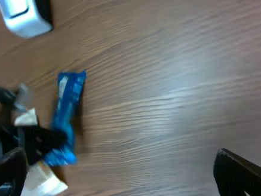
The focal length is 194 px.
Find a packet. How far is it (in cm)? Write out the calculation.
Location: (67, 115)
Opposite edges: (59, 165), (70, 72)
Apparent size = √((70 - 59)² + (165 - 72)²) = 94 px
Physical size ≈ 19.2 cm
Depth = focal length × physical size / apparent size = 194 × 19.2 / 94 = 39.6 cm
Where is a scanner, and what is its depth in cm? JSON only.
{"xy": [20, 8], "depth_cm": 41.6}
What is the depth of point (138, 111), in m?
0.374
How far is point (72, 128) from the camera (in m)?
0.428
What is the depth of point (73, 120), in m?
0.428
